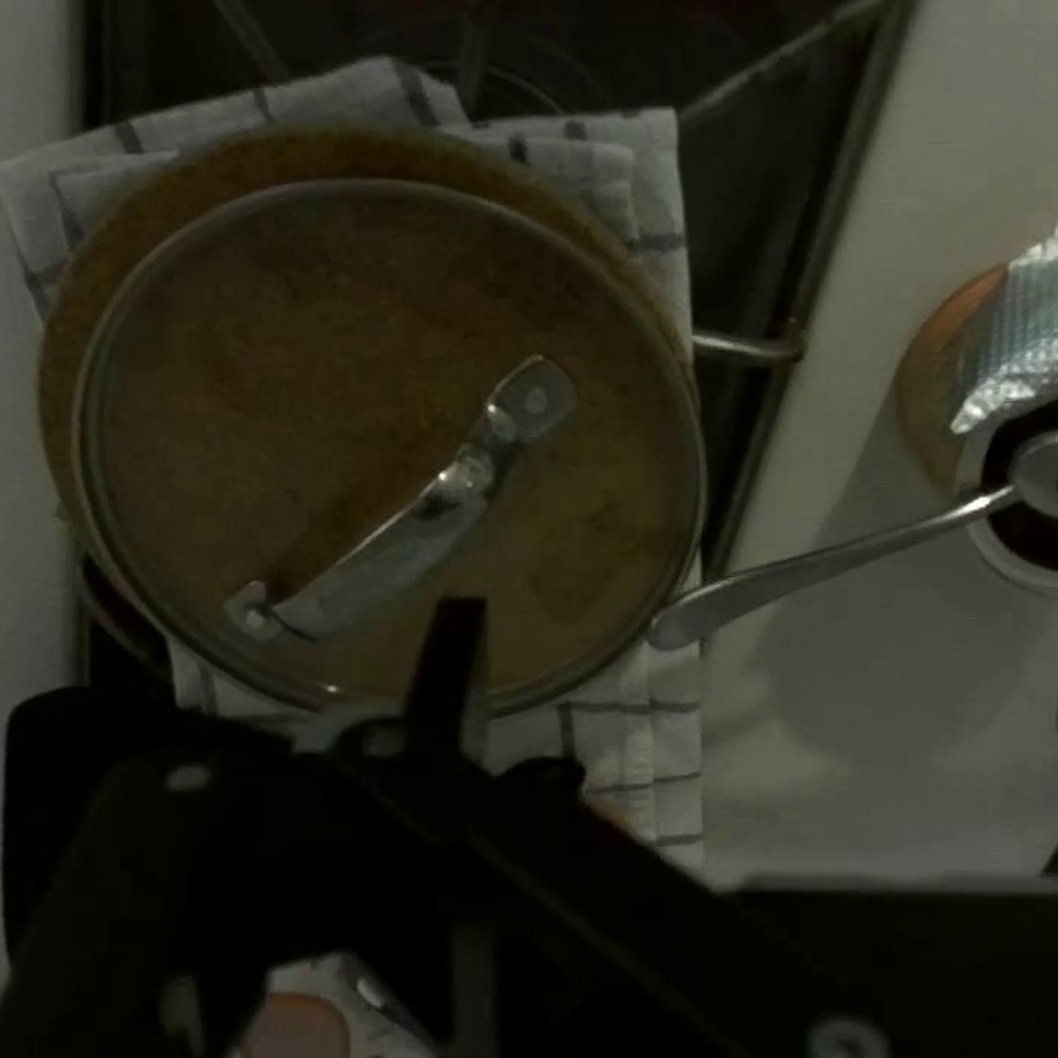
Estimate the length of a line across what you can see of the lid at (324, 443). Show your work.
Physical span ≈ 16.3 cm
Opposite edges: (77, 445), (697, 440)
Span in the image = √((697 − 77)² + (445 − 440)²) = 620 px
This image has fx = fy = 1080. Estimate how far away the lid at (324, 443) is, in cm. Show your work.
Distance from the camera = focal length × physical span / span in the image = 1080 × 16.3 / 620 = 28.4 cm
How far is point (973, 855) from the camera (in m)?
0.437
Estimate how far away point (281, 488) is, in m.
0.297
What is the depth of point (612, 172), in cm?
26.7
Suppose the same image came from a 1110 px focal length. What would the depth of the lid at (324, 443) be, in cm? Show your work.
Distance from the camera = focal length × physical span / span in the image = 1110 × 16.3 / 620 = 29.2 cm
